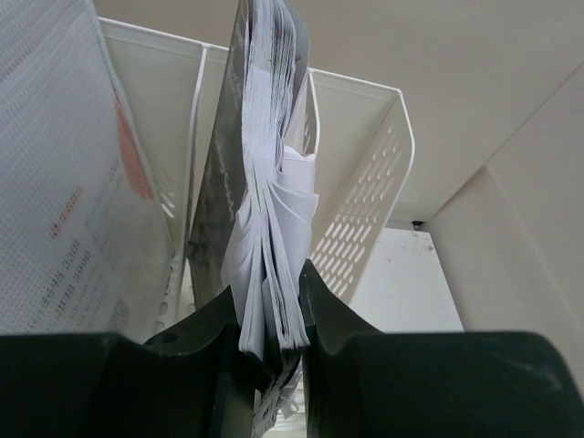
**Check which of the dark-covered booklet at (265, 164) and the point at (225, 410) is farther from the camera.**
The dark-covered booklet at (265, 164)

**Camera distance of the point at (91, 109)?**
227 millimetres

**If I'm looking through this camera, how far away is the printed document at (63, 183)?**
203 millimetres

